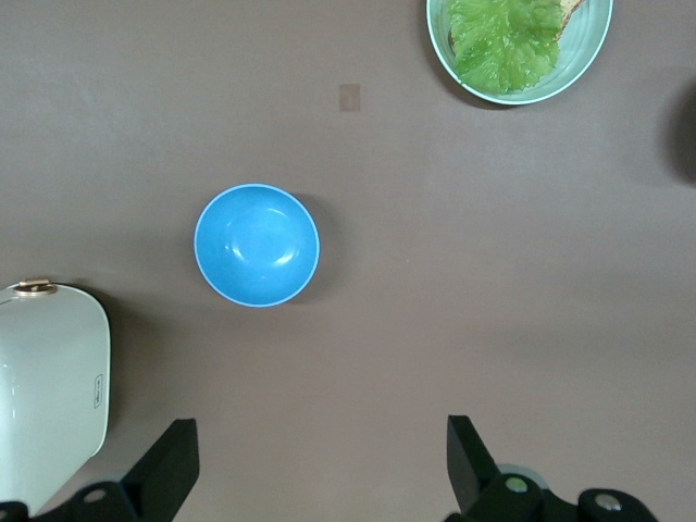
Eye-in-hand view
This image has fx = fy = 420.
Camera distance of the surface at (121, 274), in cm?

51.7 cm.

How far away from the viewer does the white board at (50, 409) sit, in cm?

42.0 cm.

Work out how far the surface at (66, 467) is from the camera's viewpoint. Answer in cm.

46.4 cm.

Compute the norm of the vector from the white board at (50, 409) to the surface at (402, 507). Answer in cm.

45.2 cm.

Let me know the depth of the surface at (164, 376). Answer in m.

0.543 m.

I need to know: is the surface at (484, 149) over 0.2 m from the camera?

Yep.

